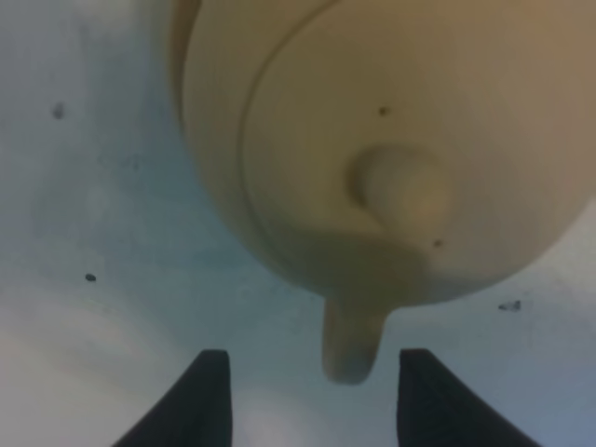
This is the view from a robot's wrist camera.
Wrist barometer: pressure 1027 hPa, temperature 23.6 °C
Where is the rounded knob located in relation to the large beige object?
The knob is on top of the large beige object.
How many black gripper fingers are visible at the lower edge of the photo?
Two black gripper fingers are visible.
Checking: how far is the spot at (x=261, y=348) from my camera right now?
0.236 m
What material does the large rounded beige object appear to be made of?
It appears to be made of a smooth, hard material such as ceramic or plastic.
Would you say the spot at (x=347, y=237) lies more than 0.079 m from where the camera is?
yep
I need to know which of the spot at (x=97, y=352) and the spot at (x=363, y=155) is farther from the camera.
the spot at (x=97, y=352)
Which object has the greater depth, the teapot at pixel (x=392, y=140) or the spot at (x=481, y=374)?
the spot at (x=481, y=374)
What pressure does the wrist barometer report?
The wrist barometer reports a pressure of 1027 hPa.
